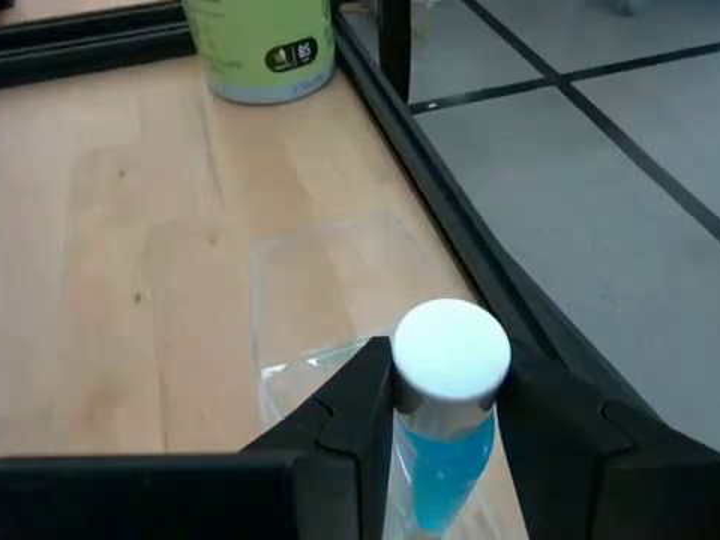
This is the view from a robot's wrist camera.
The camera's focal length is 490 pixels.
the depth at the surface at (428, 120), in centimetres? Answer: Approximately 179.0 centimetres
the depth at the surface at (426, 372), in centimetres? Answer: Approximately 9.0 centimetres
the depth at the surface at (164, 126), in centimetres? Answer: Approximately 36.6 centimetres
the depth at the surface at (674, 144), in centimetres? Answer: Approximately 162.7 centimetres
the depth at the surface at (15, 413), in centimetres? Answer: Approximately 22.9 centimetres
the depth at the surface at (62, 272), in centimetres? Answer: Approximately 28.1 centimetres
